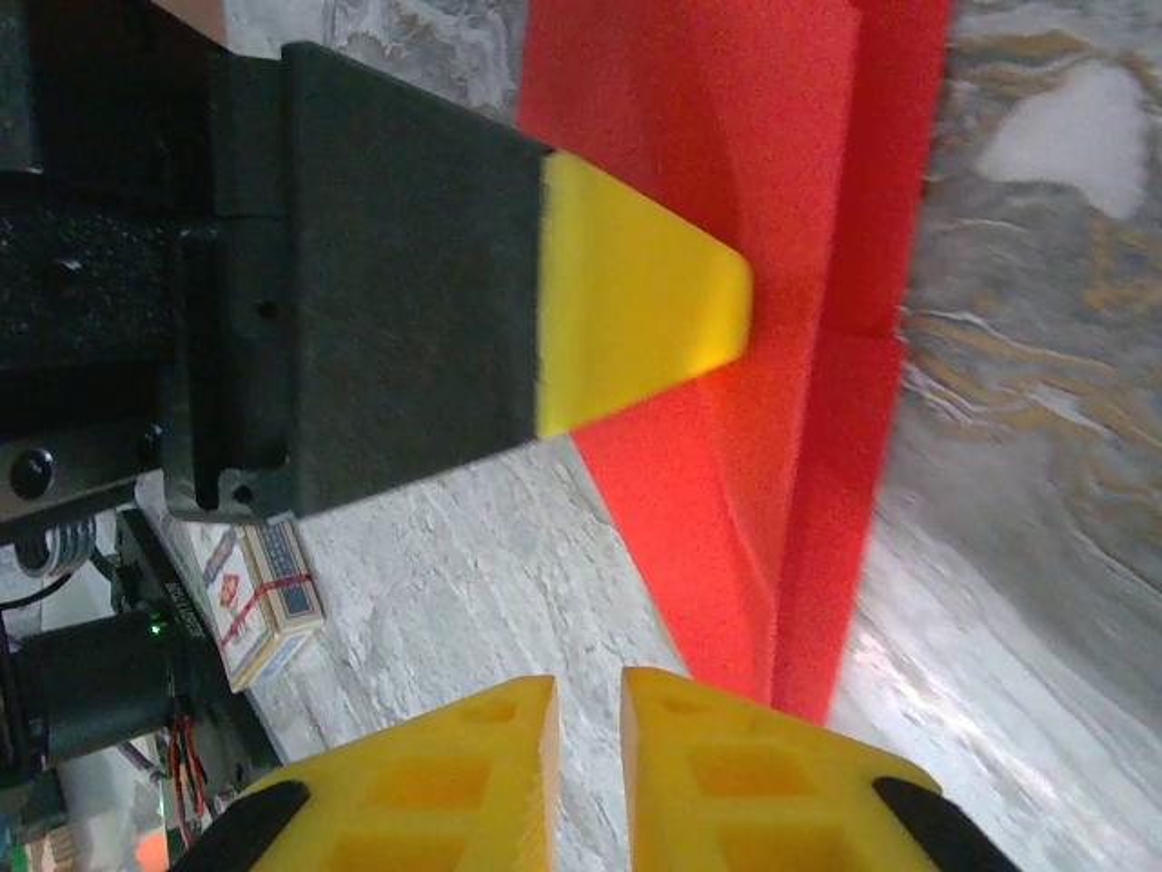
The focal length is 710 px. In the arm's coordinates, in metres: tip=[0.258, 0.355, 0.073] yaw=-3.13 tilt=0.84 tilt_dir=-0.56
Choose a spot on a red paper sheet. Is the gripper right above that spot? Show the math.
Red paper sheet: at (736, 109)
Where the gripper would land: (788, 616)
Gap right in the picture ≈ -0.005 m
Gap up in the picture ≈ 0.094 m
Picture right, in the arm's axes = (cos(yaw), sin(yaw)) = (cos(-3.13), sin(-3.13)) = (-1.000, -0.012)
Picture up, in the arm's axes = (-sin(yaw), cos(yaw)) = (0.012, -1.000)
Move = gap right · picture right + gap up · picture up = -0.005 · (-1.000, -0.012) + 0.094 · (0.012, -1.000) = (0.006, -0.094) m
Target = tip + move = (0.258, 0.355) + (0.006, -0.094) = (0.264, 0.261) m
Distance to move = √(0.006² + (-0.094)²) = 0.094 m
Lined up (within 0.02 m)? 0.094 ≥ 0.02, so no
